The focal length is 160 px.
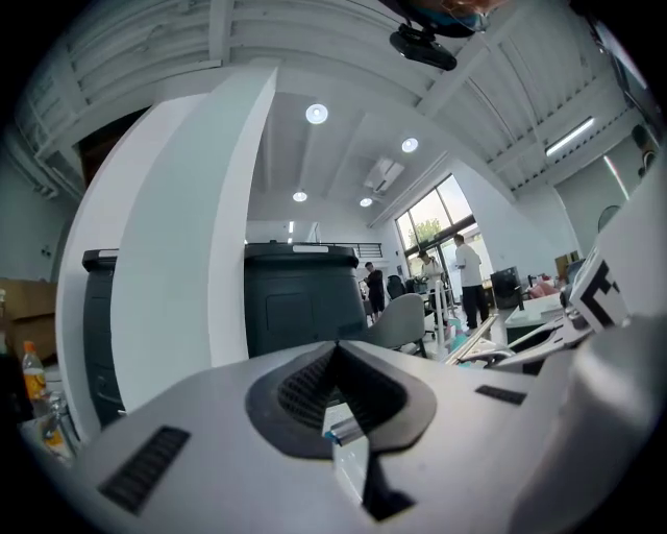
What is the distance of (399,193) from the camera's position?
201.34 inches

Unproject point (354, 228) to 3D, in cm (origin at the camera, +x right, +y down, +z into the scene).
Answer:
(87.1, -153.4, 640.3)

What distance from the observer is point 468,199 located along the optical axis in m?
3.514

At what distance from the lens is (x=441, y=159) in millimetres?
3544

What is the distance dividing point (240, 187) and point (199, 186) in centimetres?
15.8

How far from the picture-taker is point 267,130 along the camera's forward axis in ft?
10.296

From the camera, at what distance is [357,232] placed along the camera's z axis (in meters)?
6.449

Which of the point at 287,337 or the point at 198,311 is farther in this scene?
the point at 287,337

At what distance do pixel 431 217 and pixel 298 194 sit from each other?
15.509 feet

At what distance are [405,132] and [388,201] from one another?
8.683ft

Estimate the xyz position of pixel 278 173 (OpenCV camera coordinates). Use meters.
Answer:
(-1.804, -3.026, 4.583)

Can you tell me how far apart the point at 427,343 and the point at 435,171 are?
16.208 feet

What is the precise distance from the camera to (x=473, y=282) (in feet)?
6.159

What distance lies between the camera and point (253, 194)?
4.971m

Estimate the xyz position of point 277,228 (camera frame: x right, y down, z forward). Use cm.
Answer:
(-208.7, -137.4, 559.4)

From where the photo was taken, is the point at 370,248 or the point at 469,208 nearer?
the point at 469,208

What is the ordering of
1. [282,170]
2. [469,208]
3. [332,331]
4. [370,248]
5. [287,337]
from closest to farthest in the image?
[287,337], [332,331], [469,208], [282,170], [370,248]

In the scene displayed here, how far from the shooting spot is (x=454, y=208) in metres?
4.061

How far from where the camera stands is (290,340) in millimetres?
464

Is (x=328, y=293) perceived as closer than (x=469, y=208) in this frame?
Yes

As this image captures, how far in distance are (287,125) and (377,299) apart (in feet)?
15.863

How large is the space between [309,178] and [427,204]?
4.262 meters

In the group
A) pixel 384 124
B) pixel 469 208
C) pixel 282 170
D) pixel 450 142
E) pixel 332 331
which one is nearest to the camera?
pixel 332 331
